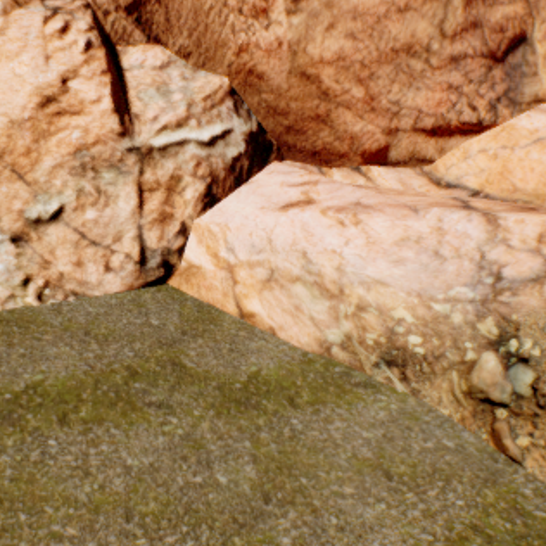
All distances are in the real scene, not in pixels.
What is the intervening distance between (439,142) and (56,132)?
7.68 m

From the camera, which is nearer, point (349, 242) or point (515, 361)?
point (515, 361)

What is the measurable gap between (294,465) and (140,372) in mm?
2295

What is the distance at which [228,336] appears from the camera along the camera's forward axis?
868cm

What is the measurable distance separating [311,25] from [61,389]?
24.9 feet

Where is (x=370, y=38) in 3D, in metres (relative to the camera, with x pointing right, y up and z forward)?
(1.70, 4.28, 10.28)

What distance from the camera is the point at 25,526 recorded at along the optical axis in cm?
493

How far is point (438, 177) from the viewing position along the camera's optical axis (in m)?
12.0

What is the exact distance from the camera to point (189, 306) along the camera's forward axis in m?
9.18

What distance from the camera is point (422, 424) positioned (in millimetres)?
7749

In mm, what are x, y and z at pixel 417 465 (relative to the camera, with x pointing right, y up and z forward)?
(1606, -2224, 7012)

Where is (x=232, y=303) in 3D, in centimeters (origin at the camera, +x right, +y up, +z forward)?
(-72, -48, 923)

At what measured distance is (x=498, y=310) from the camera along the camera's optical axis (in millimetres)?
7515

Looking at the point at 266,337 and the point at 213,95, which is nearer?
the point at 266,337

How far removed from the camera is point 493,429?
25.1ft

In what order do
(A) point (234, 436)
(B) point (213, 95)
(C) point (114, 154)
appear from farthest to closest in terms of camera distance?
(B) point (213, 95) → (C) point (114, 154) → (A) point (234, 436)

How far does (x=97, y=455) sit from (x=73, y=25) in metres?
7.33

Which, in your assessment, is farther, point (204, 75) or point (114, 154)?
point (204, 75)

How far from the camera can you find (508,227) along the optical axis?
8270 mm

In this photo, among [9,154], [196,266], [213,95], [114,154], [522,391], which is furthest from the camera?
[213,95]

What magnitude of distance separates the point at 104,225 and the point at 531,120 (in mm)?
8618

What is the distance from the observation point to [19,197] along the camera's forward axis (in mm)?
8285

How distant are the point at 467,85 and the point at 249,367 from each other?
710 cm
